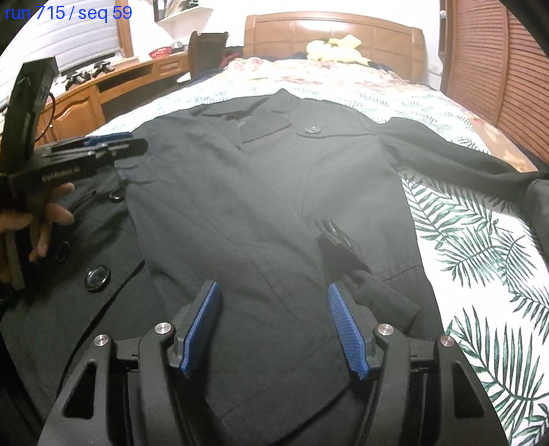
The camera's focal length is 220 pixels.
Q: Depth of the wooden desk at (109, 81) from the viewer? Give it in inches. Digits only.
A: 35.9
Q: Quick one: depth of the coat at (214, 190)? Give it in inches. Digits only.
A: 7.0
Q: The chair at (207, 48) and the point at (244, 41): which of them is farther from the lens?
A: point at (244, 41)
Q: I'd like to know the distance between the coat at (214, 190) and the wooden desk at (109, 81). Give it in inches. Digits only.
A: 59.7
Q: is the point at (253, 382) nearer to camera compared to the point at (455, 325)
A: yes
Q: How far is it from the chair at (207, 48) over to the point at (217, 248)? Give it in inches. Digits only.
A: 61.2
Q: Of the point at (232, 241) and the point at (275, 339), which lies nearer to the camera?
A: point at (275, 339)
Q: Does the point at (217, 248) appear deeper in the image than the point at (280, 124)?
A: no
